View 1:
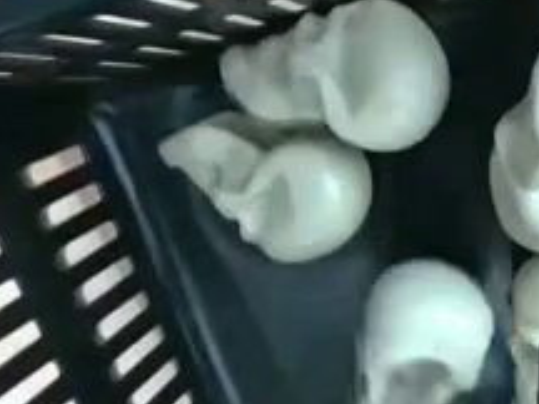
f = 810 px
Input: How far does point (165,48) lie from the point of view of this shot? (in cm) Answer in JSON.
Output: {"value_cm": 11.9}
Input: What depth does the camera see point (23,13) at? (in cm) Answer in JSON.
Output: {"value_cm": 9.0}
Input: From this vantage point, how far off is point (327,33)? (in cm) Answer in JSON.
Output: {"value_cm": 11.5}
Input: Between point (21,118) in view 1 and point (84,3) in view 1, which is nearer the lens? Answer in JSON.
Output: {"value": "point (84,3) in view 1"}
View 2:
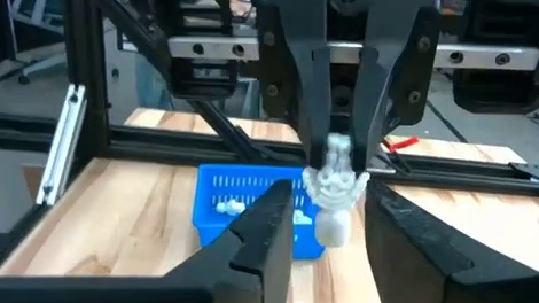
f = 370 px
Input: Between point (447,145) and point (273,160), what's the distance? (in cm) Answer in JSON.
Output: {"value_cm": 38.4}
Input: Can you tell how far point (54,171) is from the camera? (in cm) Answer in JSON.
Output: {"value_cm": 46.8}
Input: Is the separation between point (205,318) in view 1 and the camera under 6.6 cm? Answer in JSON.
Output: {"value": false}
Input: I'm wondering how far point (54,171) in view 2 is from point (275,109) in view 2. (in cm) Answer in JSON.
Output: {"value_cm": 39.4}
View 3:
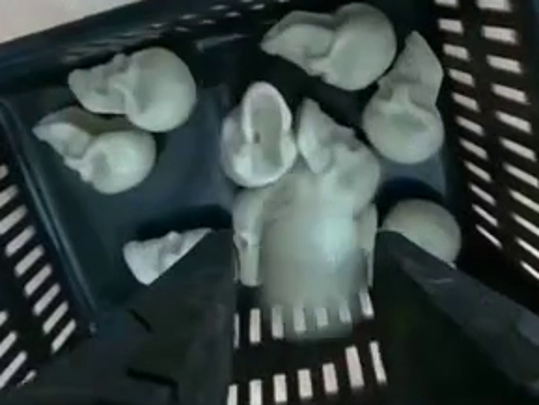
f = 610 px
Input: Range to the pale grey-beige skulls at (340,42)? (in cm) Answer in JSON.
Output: {"value_cm": 15.1}
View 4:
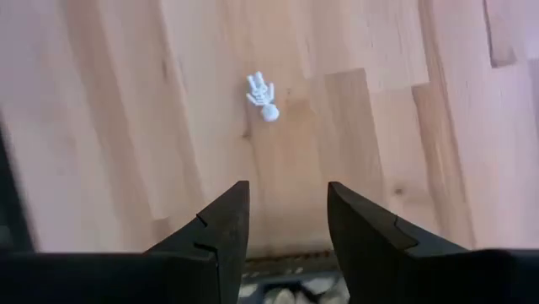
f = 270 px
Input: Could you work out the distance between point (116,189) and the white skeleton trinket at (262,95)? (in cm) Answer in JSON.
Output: {"value_cm": 13.3}
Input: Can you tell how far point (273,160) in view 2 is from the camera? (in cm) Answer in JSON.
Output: {"value_cm": 55.4}
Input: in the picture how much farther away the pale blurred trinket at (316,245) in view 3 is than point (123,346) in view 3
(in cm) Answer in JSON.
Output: {"value_cm": 10.2}
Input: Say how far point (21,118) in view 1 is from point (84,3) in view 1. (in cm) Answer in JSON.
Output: {"value_cm": 4.8}
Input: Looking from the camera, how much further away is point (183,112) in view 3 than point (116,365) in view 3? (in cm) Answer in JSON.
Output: {"value_cm": 10.1}
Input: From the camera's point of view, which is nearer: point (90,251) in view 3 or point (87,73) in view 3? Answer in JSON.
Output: {"value": "point (87,73) in view 3"}
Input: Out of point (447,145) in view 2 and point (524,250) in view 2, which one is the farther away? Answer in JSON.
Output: {"value": "point (447,145) in view 2"}
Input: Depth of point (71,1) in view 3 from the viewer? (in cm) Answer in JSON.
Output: {"value_cm": 17.2}
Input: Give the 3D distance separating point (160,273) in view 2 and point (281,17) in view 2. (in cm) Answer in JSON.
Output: {"value_cm": 31.0}
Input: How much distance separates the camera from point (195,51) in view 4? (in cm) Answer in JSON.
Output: {"value_cm": 19.9}
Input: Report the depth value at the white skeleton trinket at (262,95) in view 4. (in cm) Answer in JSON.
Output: {"value_cm": 18.8}
